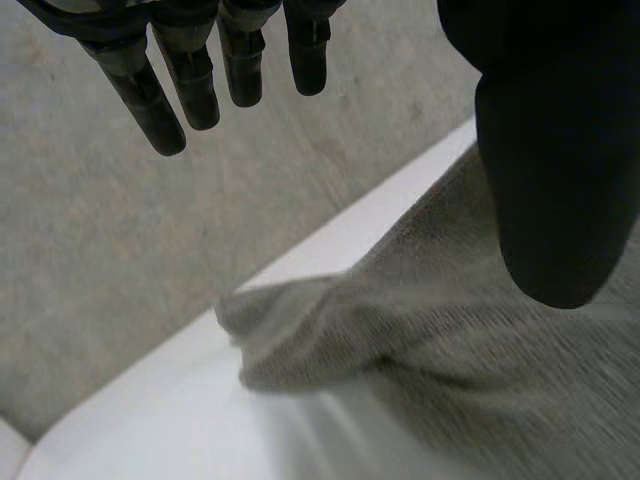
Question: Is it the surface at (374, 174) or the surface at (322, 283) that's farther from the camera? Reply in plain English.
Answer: It's the surface at (374, 174).

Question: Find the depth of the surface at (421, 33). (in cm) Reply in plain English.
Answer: About 67.6 centimetres.

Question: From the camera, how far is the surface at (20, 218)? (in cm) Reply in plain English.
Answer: Close to 50.3 centimetres.

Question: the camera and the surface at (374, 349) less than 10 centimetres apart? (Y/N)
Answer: N

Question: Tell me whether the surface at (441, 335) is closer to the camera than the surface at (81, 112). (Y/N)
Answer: Y

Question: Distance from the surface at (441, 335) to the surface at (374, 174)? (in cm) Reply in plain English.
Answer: It's about 50.6 centimetres.

